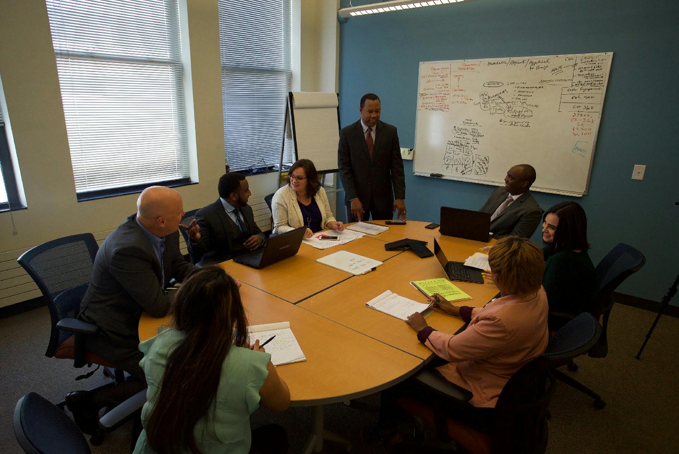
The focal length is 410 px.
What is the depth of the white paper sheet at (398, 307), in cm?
198.5
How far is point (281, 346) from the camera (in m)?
1.65
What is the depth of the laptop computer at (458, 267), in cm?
242.8
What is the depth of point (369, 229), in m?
3.33
